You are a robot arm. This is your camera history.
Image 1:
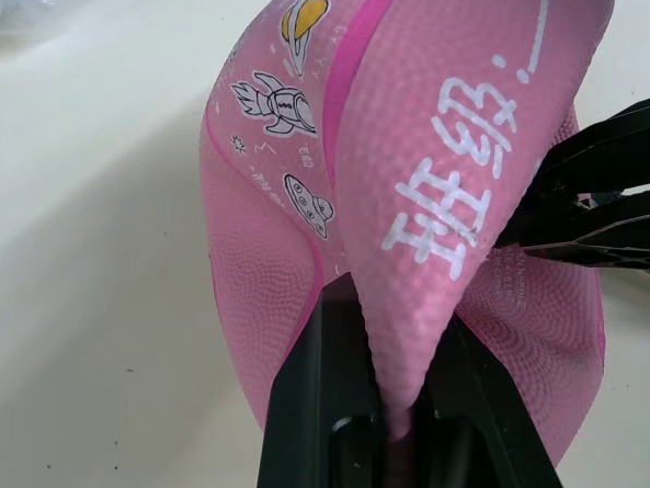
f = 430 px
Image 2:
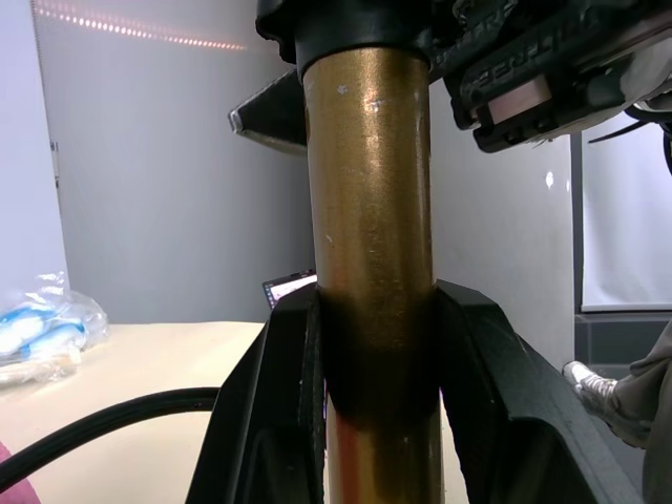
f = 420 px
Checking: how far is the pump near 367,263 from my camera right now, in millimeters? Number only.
80

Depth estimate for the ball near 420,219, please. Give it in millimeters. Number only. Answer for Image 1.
59

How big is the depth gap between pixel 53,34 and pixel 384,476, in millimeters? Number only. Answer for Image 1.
257

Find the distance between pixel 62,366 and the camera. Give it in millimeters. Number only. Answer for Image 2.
535

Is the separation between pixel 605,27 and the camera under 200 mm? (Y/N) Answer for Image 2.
Y

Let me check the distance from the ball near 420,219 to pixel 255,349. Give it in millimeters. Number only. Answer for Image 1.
88

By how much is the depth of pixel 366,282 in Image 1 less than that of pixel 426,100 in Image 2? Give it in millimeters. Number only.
24

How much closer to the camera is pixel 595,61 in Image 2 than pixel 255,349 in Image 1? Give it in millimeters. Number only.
36

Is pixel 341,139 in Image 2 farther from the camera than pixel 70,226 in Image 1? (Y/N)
N

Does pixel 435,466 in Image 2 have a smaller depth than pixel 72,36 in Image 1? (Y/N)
Y

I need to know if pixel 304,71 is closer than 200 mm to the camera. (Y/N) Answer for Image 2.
Y

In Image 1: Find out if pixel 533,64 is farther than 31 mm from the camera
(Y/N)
Y

